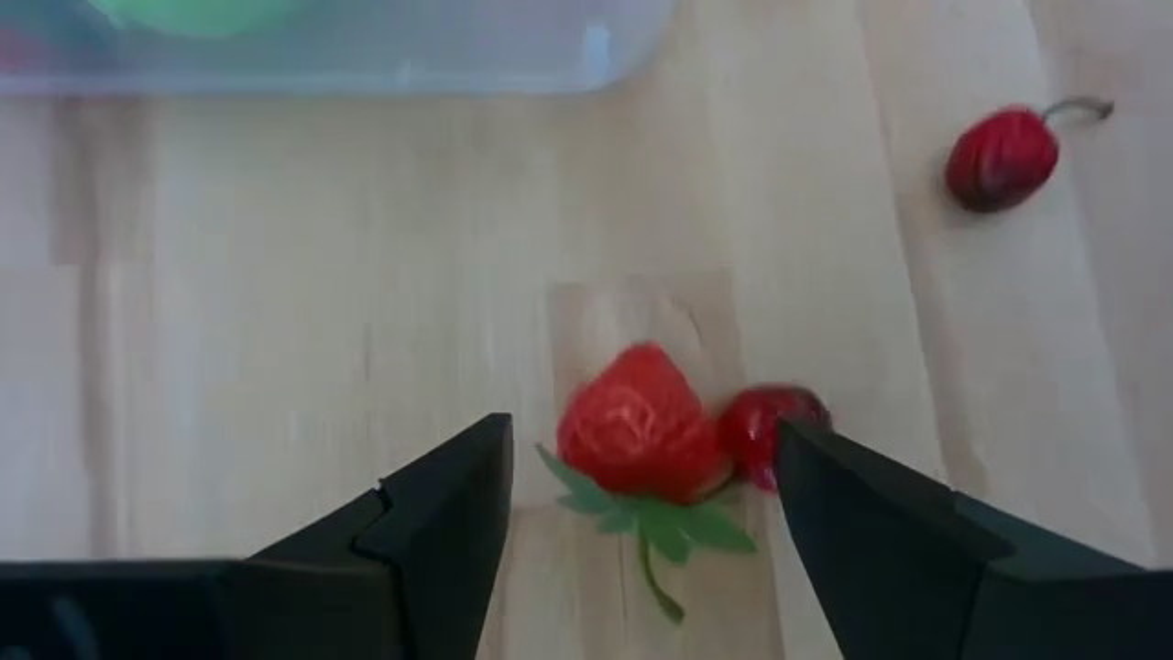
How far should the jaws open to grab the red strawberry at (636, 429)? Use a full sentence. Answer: The width across the red strawberry at (636, 429) works out to 3.1 centimetres.
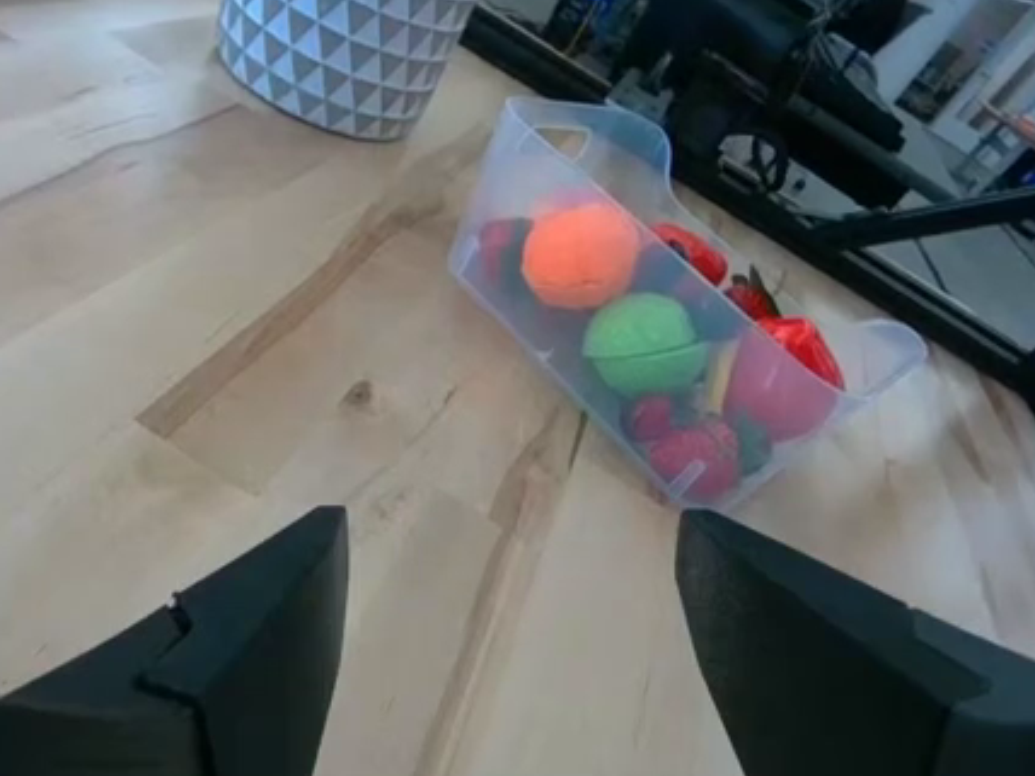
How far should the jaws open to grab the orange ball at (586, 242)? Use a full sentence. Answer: The width across the orange ball at (586, 242) works out to 4.6 centimetres.
